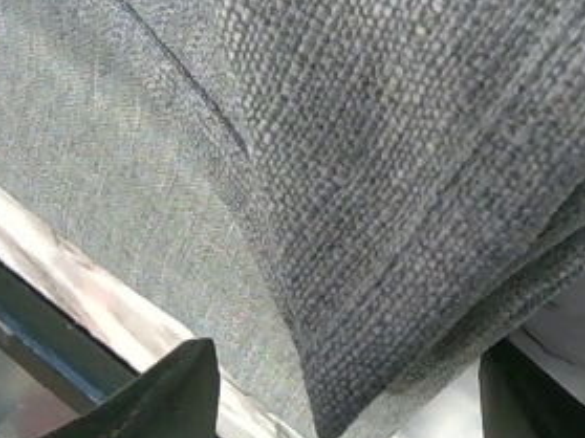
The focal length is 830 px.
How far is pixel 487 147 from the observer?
0.090 meters

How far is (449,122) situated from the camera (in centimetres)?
9.2

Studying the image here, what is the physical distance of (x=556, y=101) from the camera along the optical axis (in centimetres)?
8.2

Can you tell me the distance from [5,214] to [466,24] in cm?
23.6

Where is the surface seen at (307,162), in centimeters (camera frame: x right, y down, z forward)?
(0.2, -0.7, 10.9)

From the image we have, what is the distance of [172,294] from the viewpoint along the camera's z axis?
20.2 cm

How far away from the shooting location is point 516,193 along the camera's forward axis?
90mm

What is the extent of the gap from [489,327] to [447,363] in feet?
0.055

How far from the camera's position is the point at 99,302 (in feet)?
0.954

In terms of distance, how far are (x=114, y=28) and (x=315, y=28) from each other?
59 mm

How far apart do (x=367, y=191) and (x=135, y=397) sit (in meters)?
0.044

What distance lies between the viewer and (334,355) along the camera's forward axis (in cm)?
12.3

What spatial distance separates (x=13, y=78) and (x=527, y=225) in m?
0.134

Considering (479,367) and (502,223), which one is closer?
(502,223)

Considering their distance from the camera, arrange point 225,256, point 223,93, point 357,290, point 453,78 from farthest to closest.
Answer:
point 225,256 > point 223,93 > point 357,290 > point 453,78

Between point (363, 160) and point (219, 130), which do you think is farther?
point (219, 130)

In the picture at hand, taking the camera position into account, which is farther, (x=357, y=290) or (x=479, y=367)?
(x=479, y=367)

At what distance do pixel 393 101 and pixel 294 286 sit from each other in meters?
0.036

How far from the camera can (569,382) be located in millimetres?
138

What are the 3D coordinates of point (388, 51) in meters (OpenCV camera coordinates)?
(0.011, -0.019, 0.093)

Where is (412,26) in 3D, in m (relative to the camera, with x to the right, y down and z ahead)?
(0.013, -0.021, 0.089)

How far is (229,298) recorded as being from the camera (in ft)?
0.615

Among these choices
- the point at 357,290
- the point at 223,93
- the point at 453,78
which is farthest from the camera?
the point at 223,93
